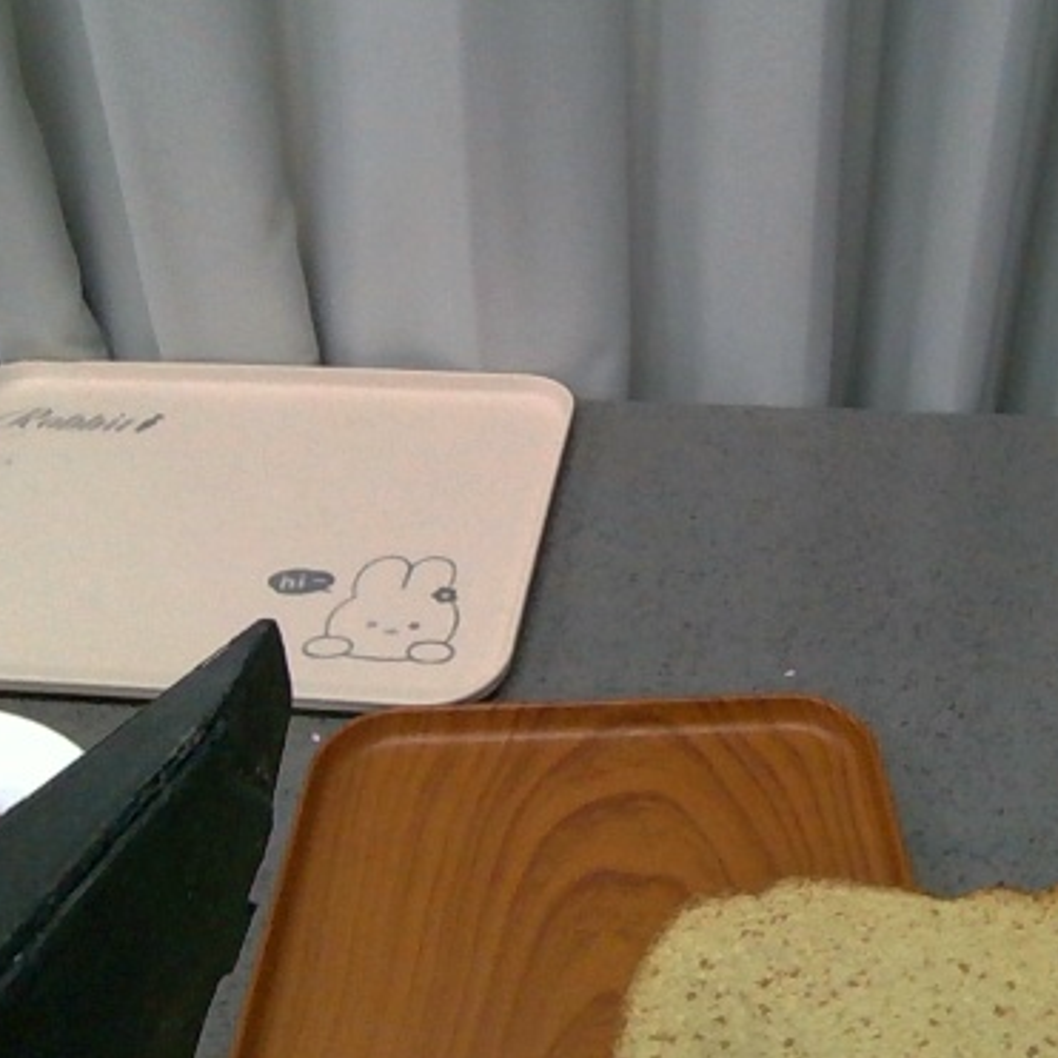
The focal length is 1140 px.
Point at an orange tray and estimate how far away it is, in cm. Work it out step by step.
Position in the image: (489, 862)
Edge pixels: (278, 890), (908, 871)
Size in the image = √((908 − 278)² + (890 − 871)²) = 630 px
Actual size ≈ 22.2 cm
Distance from the camera = focal length × actual size ÷ size in the image = 1140 × 22.2 ÷ 630 = 40.2 cm
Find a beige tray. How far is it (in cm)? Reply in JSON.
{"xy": [78, 523], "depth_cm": 58.9}
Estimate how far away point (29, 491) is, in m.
0.611
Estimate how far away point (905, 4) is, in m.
0.600
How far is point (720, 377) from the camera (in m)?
0.694
